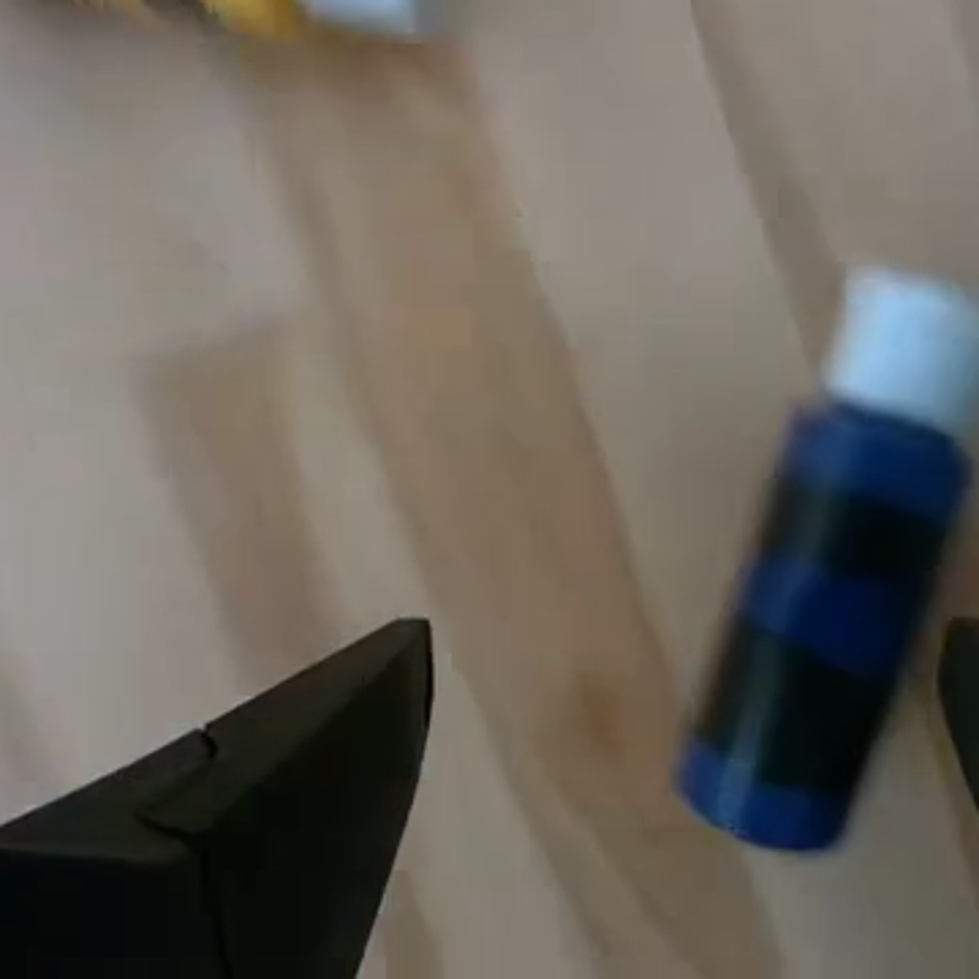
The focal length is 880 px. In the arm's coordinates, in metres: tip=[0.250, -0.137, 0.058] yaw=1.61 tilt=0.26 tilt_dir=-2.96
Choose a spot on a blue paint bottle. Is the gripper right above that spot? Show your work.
Blue paint bottle: pixel (830, 634)
Where the gripper would land: (675, 557)
Gap right in the picture ≈ 0.025 m
Gap up in the picture ≈ -0.007 m
Picture right, in the arm's axes = (cos(yaw), sin(yaw)) = (cos(1.61), sin(1.61)) = (-0.039, 0.999)
Picture up, in the arm's axes = (-sin(yaw), cos(yaw)) = (-0.999, -0.039)
Move = gap right × picture right + gap up × picture up = 0.025 × (-0.039, 0.999) + (-0.007) × (-0.999, -0.039) = (0.006, 0.025) m
Goal = tip + move = (0.250, -0.137) + (0.006, 0.025) = (0.256, -0.112) m
Length of the move = √(0.006² + 0.025²) = 0.026 m
Lined up (within 0.02 m)? 0.026 ≥ 0.02, so no
